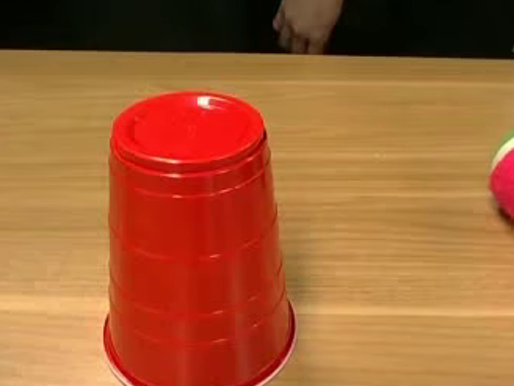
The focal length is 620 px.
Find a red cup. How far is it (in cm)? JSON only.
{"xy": [199, 328], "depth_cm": 25.2}
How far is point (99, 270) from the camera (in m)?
0.339
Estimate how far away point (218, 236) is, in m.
0.237
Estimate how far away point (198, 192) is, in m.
0.226
